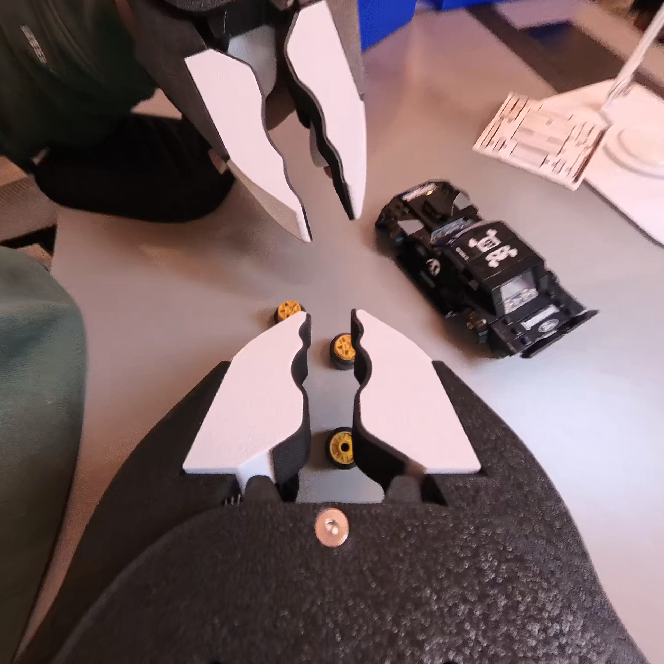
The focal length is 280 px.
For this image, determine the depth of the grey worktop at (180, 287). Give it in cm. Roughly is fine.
It's about 23cm away.
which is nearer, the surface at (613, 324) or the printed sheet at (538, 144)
It looks like the surface at (613, 324) is nearer.
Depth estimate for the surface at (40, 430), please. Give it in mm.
It's 162mm away.
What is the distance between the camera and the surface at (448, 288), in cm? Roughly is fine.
The camera is 20cm from the surface at (448, 288).
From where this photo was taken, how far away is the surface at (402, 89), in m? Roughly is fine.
Roughly 0.34m from the viewpoint.
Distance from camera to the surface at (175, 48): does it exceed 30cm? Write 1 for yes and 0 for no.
0
